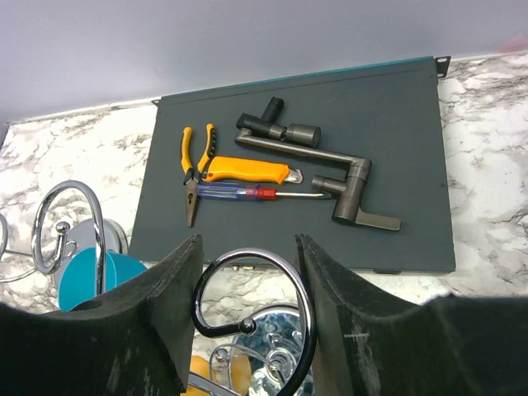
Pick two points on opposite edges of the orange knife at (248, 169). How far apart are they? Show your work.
True size ≈ 13.9 cm
Edge pixels: (205, 168), (299, 172)
Size in the image = √((299 - 205)² + (172 - 168)²) = 94 px
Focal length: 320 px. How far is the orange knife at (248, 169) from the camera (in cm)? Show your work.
Distance from the camera = focal length × true size / size in the image = 320 × 13.9 / 94 = 47.3 cm
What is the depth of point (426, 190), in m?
0.38
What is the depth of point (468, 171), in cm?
41.7
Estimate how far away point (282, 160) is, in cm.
45.3
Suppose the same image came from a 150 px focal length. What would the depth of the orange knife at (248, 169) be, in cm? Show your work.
Distance from the camera = focal length × true size / size in the image = 150 × 13.9 / 94 = 22.2 cm
